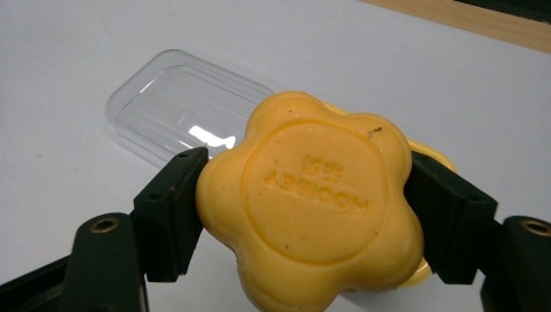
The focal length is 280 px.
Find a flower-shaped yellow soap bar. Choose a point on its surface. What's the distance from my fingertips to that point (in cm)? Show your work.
Where the fingertips would meet: at (297, 172), depth: about 11.2 cm
Flower-shaped yellow soap bar: at (303, 206), depth: about 6.1 cm
Forward = object depth - fingertip depth = 6.1 - 11.2 = -5.1 cm
Right of the fingertips: about -0.3 cm
Down from the fingertips: about 0.4 cm
Total distance = sqrt(forward^2 + right^2 + down^2) = sqrt((-5.1)^2 + (-0.3)^2 + 0.4^2) = 5.1 cm
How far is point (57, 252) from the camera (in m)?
0.191
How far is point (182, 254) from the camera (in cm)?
7.1
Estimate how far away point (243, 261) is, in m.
0.061
